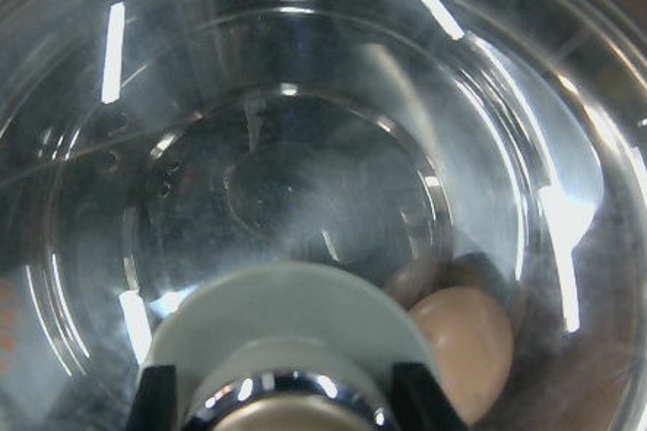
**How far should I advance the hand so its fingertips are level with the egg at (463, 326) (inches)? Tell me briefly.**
Around 2.5 inches forward.

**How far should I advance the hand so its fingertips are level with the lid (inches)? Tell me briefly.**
Around 2.8 inches forward.

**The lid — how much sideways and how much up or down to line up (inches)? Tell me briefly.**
About 0.8 inches left and 2.2 inches up.

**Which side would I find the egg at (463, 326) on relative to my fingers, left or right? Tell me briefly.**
For the egg at (463, 326), it's right.

